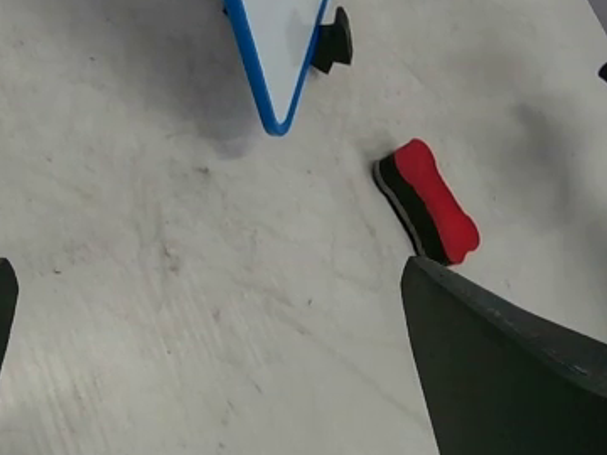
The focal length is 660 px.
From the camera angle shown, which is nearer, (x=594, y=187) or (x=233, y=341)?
(x=233, y=341)

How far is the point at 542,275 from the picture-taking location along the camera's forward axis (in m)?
0.468

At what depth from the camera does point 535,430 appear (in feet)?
0.313

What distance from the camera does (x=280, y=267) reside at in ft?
1.020

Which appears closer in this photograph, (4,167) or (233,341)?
(4,167)

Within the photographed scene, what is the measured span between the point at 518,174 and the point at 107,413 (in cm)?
36.2

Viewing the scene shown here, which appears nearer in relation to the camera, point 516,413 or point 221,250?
point 516,413

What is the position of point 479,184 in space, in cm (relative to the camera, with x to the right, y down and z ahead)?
(11.5, -2.9, 45.6)

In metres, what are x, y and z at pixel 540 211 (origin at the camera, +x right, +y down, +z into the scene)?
(0.168, -0.012, 0.499)

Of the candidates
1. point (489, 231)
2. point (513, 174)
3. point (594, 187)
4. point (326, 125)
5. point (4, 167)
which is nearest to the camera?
point (4, 167)

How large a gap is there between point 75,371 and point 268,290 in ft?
0.328

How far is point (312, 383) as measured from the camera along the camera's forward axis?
0.301 m

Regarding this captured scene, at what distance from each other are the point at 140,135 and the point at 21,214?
69mm

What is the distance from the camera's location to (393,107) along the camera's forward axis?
0.422 m

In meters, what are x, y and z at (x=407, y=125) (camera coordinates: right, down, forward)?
(0.064, -0.064, 0.424)

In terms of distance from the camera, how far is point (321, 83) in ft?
1.251

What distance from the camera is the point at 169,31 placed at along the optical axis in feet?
1.033

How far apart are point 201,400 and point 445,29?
0.360 m

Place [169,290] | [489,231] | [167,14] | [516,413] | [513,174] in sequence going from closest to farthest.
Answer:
[516,413] → [169,290] → [167,14] → [489,231] → [513,174]

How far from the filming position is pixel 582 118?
61.7 centimetres

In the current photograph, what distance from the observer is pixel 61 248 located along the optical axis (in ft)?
0.788

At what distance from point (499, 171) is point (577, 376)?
411mm
